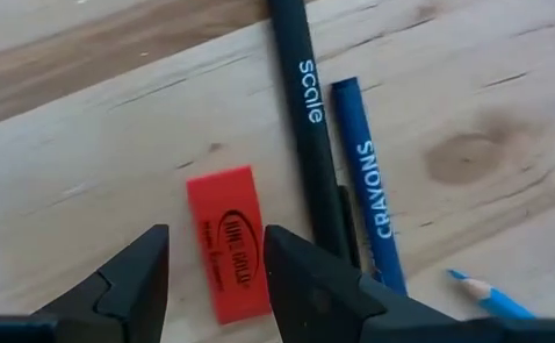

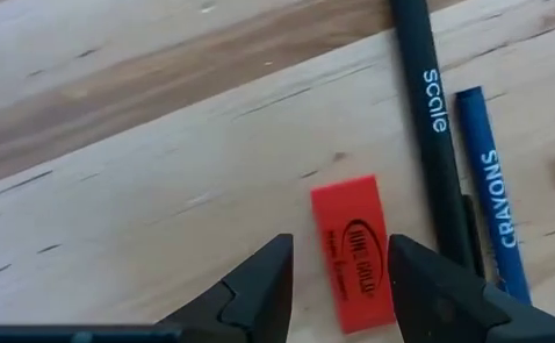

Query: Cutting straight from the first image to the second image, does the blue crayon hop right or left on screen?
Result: Right
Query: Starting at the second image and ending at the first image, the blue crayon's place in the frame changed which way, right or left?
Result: Left
